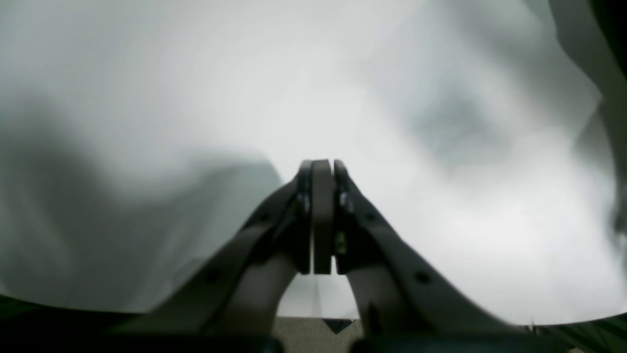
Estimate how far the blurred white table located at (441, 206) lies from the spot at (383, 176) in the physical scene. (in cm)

Estimated: 3.7 cm.

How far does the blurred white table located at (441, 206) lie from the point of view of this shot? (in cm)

Maybe 15.3 cm.

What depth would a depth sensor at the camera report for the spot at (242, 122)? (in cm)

Around 16.5 cm.

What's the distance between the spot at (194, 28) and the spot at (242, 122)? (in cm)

That's roughly 6.9 cm.

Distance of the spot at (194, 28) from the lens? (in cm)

16.8 cm.

